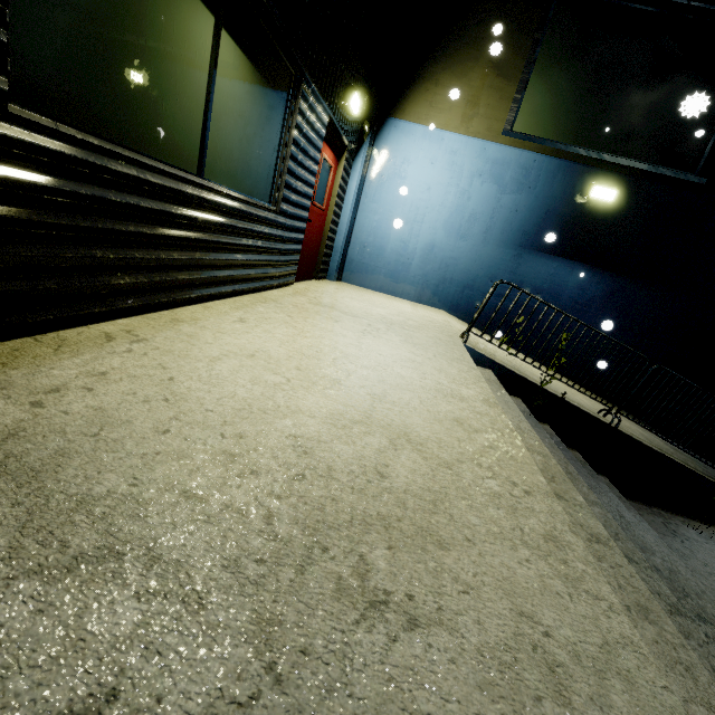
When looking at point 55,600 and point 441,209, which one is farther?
point 441,209

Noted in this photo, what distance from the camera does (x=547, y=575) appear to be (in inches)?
46.6

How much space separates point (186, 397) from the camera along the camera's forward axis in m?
1.66

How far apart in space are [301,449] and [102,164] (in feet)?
6.19

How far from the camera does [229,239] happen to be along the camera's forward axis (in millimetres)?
3461

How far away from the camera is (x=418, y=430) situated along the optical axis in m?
1.96

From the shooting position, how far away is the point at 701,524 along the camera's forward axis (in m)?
4.96

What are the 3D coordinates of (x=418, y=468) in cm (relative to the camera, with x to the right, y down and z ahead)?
(27, 50, 160)

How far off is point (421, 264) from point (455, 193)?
62.4 inches

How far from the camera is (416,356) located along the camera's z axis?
3498 millimetres

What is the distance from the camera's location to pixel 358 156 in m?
7.27

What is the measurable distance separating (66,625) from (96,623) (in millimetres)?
52

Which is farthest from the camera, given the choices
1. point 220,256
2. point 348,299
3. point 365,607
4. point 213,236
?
point 348,299

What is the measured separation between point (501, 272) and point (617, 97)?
3762mm

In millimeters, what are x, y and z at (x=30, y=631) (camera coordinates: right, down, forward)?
(-632, 530, 691)

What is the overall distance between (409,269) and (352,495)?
739cm

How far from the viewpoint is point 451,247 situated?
7.90 metres

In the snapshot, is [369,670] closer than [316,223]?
Yes

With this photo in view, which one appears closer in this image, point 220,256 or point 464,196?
point 220,256

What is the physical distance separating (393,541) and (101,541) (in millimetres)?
813

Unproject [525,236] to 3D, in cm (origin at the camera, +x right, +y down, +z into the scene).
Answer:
(359, -259, 762)

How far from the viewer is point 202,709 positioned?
648 millimetres

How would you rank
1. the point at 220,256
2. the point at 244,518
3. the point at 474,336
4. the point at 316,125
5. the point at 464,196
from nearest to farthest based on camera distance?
1. the point at 244,518
2. the point at 220,256
3. the point at 316,125
4. the point at 474,336
5. the point at 464,196
